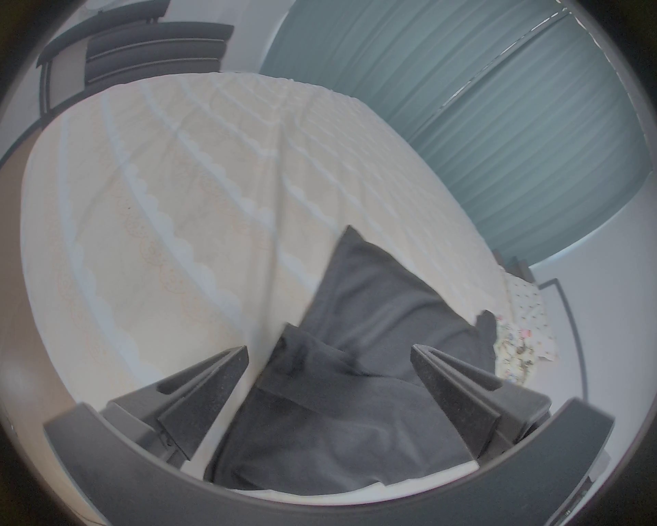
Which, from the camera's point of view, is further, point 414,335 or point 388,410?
point 414,335

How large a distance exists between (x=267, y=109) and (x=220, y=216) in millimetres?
300

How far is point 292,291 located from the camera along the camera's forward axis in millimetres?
157

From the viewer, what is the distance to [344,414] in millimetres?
123

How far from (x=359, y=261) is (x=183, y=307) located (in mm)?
182

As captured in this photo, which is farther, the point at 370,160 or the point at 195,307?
the point at 370,160

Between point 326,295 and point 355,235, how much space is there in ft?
0.315

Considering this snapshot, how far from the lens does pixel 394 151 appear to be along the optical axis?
60.8 centimetres

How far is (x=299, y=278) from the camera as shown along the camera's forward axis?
0.543 feet

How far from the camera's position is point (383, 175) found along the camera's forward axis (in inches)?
15.68

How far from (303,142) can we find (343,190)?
4.59 inches

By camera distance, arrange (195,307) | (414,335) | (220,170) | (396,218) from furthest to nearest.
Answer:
(396,218), (414,335), (220,170), (195,307)

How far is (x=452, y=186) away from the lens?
4.068 feet

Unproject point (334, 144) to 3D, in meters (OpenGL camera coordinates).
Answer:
(0.014, 0.252, -0.335)

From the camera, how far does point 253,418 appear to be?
0.295 feet

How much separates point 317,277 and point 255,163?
159 millimetres

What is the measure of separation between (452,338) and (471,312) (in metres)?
0.192

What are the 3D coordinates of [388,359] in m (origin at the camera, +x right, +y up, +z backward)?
(0.066, -0.105, -0.174)

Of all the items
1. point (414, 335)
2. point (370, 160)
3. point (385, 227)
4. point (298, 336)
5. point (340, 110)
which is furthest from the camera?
point (340, 110)

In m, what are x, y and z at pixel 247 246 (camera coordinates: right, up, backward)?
(-0.072, 0.014, -0.148)

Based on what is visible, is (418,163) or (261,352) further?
(418,163)

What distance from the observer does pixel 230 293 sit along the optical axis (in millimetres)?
126

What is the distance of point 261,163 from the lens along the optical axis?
0.197m
